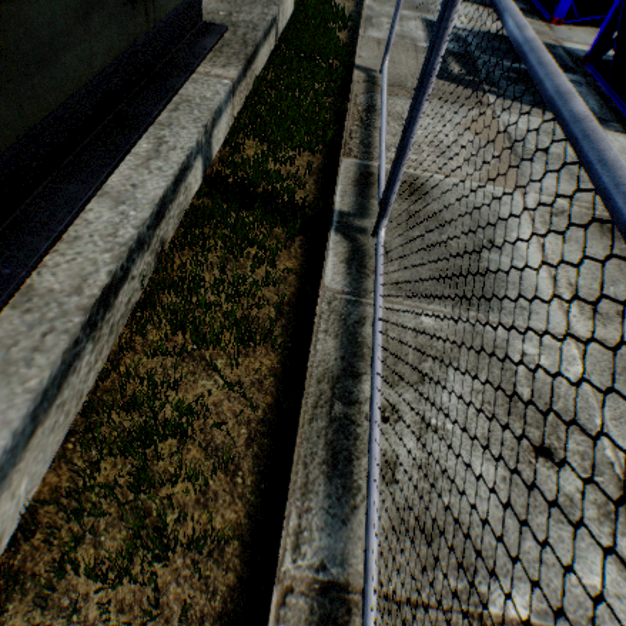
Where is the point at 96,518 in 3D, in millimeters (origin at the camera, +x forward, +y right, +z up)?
(2509, -1151, -1066)

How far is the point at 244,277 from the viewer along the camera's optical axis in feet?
11.6

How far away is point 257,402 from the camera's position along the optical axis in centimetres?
306

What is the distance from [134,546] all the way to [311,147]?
13.7 ft

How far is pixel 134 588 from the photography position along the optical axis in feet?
7.73

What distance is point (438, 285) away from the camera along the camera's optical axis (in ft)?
12.3

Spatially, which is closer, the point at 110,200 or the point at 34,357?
the point at 34,357

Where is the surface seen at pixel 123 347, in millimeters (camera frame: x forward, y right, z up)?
(3024, -1261, -211)

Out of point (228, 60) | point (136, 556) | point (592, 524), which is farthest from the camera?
point (228, 60)

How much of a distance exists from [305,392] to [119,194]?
1.90 m

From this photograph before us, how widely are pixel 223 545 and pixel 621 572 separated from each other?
6.82 feet

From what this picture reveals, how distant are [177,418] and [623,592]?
8.40ft

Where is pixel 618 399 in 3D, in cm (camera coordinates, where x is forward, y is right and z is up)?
(330, 209, -57)

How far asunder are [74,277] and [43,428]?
842 millimetres

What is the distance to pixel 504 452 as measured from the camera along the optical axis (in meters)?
2.91

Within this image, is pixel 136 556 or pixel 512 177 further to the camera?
pixel 512 177

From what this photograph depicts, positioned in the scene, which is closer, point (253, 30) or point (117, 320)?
point (117, 320)

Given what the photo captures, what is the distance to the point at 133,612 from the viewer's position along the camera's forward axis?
7.54 ft

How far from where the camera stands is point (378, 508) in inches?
95.3

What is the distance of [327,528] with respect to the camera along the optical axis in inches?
98.1

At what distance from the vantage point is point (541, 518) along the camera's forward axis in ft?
8.86

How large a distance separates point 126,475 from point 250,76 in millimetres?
4737

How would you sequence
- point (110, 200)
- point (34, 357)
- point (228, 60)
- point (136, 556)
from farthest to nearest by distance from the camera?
point (228, 60), point (110, 200), point (136, 556), point (34, 357)
